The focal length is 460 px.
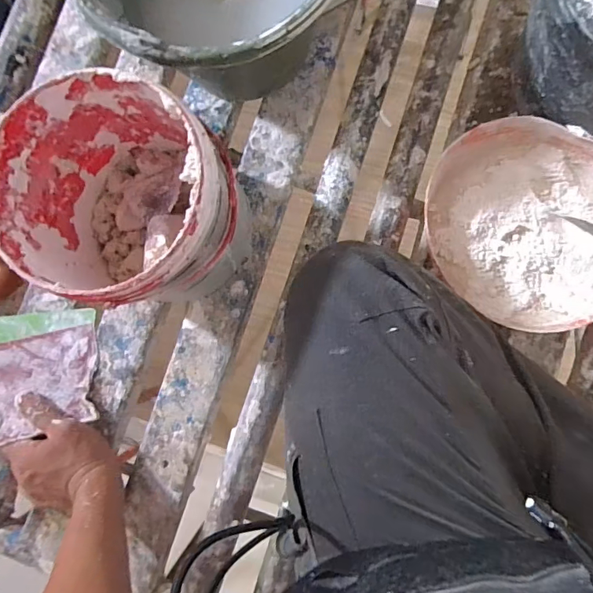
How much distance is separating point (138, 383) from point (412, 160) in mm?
403

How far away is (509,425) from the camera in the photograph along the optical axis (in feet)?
1.27

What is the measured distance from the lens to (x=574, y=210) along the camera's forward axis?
47.1 cm

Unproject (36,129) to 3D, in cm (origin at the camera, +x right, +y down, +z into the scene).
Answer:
(-22.0, -14.2, 38.0)

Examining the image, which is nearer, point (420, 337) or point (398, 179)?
point (420, 337)

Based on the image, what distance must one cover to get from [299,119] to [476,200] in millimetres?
220

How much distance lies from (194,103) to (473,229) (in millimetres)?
349

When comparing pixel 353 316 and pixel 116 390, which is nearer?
pixel 353 316

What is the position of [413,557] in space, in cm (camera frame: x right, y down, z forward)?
(6.5, 14.3, 26.1)

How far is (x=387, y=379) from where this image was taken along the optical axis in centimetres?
35.4

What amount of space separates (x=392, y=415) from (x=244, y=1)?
0.44 meters

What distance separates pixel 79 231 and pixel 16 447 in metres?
0.24

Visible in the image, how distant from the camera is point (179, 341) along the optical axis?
0.52m

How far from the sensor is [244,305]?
1.705ft

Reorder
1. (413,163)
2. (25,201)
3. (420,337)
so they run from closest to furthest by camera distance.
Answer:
(420,337) → (25,201) → (413,163)

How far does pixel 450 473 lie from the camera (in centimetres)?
34.8

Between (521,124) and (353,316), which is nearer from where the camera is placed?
(353,316)

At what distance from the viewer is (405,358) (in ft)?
1.16

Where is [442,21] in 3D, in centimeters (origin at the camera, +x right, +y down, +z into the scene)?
(17.1, -32.2, 51.0)

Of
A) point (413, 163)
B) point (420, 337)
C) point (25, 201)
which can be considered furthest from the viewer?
point (413, 163)

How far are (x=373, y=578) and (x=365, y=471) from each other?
0.313ft

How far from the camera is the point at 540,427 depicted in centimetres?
40.4

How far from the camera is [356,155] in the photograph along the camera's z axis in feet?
1.67
